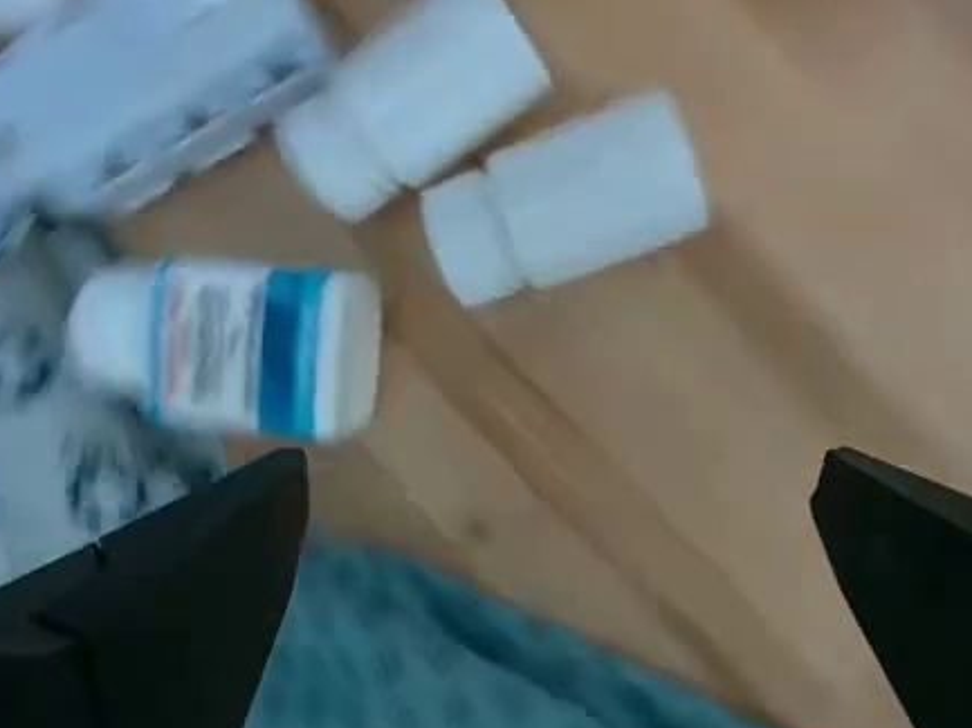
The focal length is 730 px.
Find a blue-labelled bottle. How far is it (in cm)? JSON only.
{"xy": [223, 347], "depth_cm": 20.3}
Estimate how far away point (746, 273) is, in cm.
21.3
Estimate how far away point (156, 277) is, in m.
0.209
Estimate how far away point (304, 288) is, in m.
0.199
